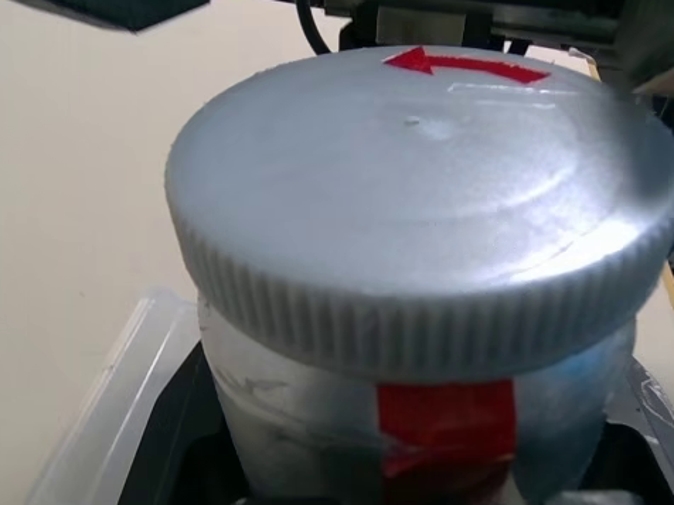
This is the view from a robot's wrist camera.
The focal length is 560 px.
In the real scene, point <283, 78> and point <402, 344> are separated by 49 mm, point to point.
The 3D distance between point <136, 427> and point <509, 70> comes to 168 mm.
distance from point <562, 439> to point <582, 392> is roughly 7 mm
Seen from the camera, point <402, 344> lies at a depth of 54 mm.
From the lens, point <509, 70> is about 85 mm away.
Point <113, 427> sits 191 mm from the camera.
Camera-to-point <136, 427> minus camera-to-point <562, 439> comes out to 126 mm.
